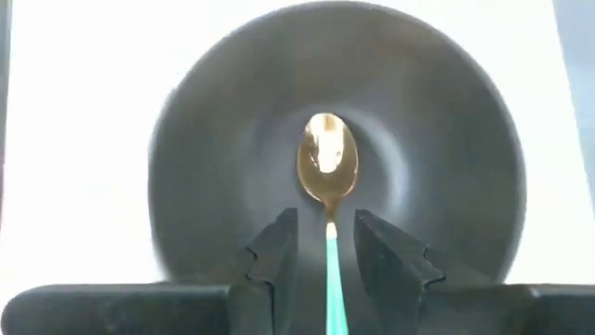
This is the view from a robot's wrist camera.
The remaining forward travel before the fingers are even with the spoon at (x=337, y=181) is 4.6 centimetres.
With respect to the gripper tips, the lateral displacement of the spoon at (x=337, y=181) is 1.0 centimetres to the right.
